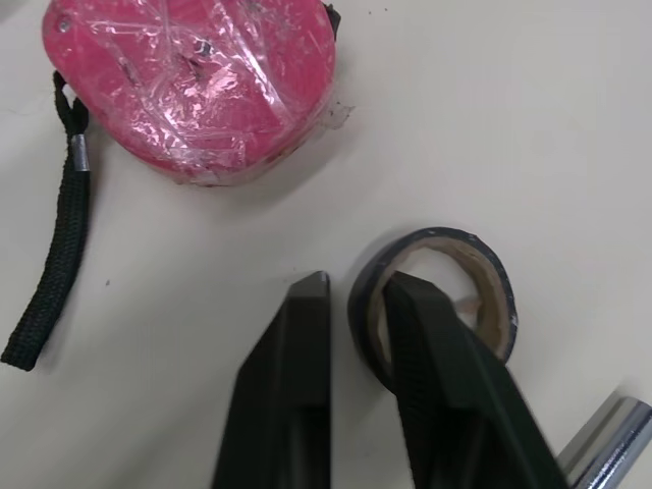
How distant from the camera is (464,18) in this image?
0.11 meters

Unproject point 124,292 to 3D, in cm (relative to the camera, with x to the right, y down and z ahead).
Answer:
(-4.8, 1.1, 9.4)

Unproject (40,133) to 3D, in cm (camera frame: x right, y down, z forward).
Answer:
(-6.7, -2.7, 9.2)

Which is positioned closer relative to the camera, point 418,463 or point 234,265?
point 418,463

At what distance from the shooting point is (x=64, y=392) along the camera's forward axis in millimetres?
91

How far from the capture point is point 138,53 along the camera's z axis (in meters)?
0.08

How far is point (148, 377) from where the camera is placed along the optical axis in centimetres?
9.4

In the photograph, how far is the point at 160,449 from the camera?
0.09 m

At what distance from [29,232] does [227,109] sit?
56mm

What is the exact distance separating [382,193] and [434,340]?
47 mm

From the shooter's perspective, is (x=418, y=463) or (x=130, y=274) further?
(x=130, y=274)

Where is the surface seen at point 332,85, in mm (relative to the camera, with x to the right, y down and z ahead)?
(2, -42, 103)

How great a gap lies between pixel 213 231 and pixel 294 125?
0.106ft

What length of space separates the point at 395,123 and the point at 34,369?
10.7 cm

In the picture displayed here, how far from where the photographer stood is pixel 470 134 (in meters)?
0.11

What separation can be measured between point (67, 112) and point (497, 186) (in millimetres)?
110

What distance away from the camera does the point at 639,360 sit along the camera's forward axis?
0.369ft

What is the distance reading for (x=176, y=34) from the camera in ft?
0.27

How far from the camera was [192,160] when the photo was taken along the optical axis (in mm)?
87

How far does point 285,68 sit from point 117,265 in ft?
0.20
